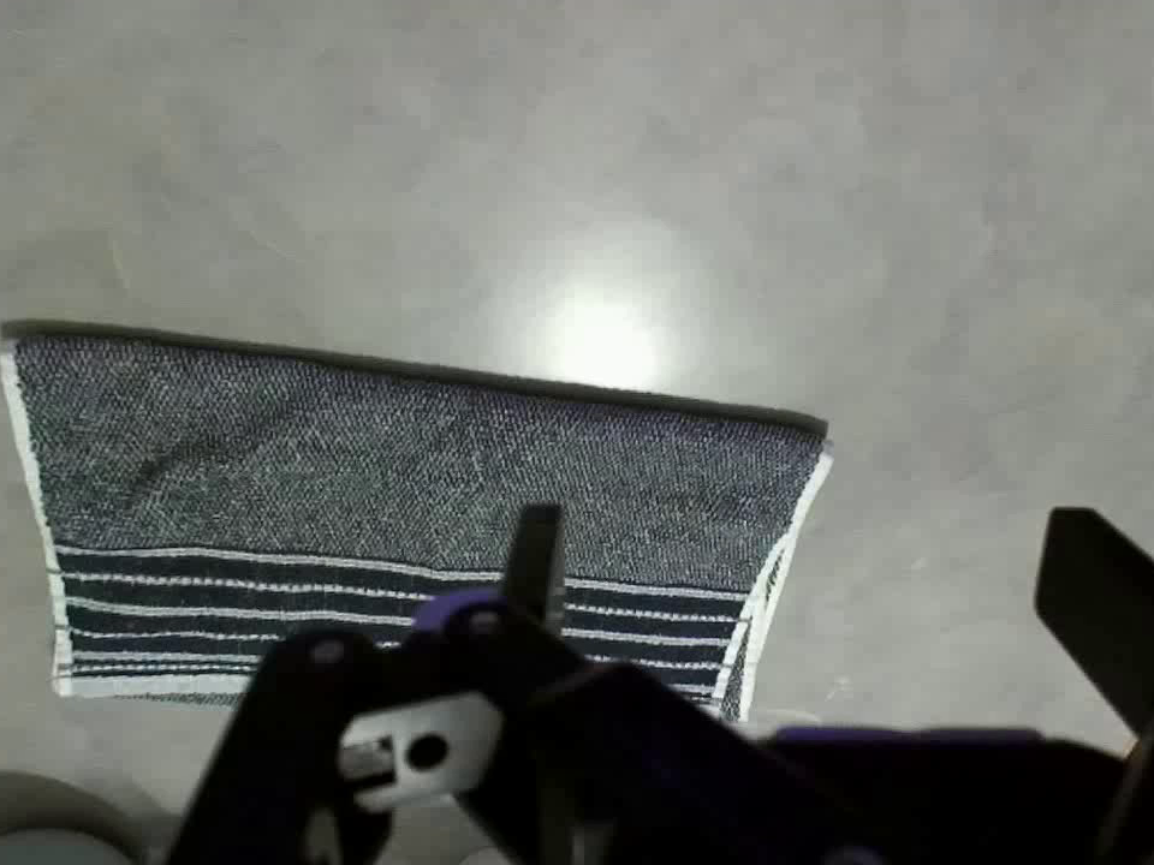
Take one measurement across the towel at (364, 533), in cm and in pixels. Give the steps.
True size ~ 41.8 cm
Edges: (33, 506), (784, 569)
Apparent size = sqrt((784 - 33)**2 + (569 - 506)**2) = 754 px
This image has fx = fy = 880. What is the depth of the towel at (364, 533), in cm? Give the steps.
Depth = focal length * true size / apparent size = 880 * 41.8 / 754 = 48.8 cm
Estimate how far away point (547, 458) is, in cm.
47.1
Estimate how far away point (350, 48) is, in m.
0.379
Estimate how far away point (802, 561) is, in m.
0.559
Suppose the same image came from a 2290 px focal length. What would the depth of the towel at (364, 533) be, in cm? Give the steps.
Depth = focal length * true size / apparent size = 2290 * 41.8 / 754 = 127.0 cm
